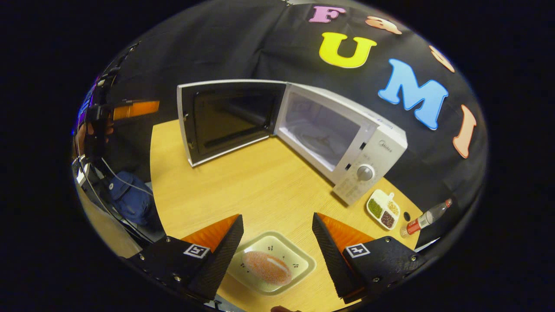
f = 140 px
the white microwave oven at pixel x=343, y=138 distance to camera:
13.7 in
the spot at x=364, y=229 distance to camera:
11.0 in
the round silver dial at pixel x=365, y=173 distance to camera:
10.2 in
the spot at x=260, y=148 distance to camera:
18.6 in
the spot at x=331, y=204 distance to camera:
13.2 in
